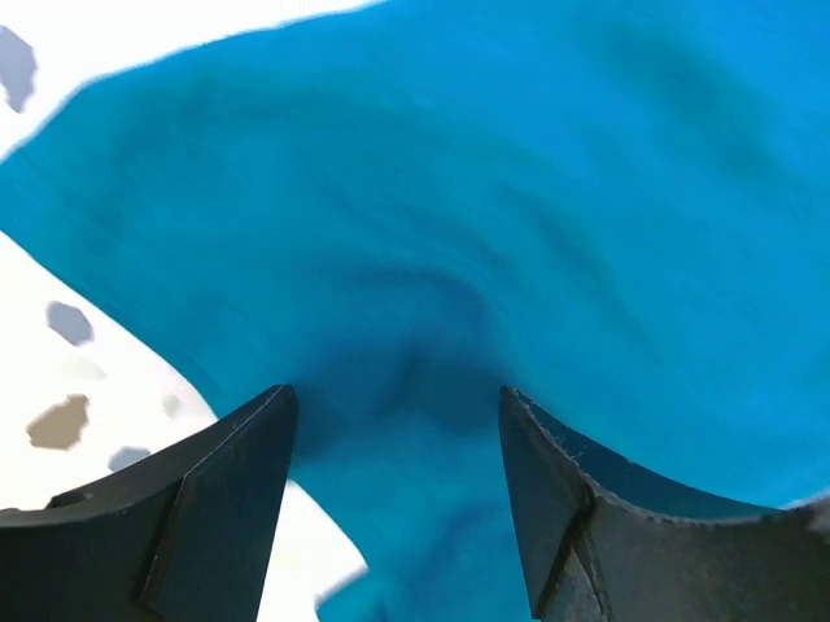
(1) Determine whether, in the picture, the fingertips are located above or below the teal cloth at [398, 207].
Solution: Below.
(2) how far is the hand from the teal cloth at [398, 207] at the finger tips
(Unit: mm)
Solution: 56 mm.
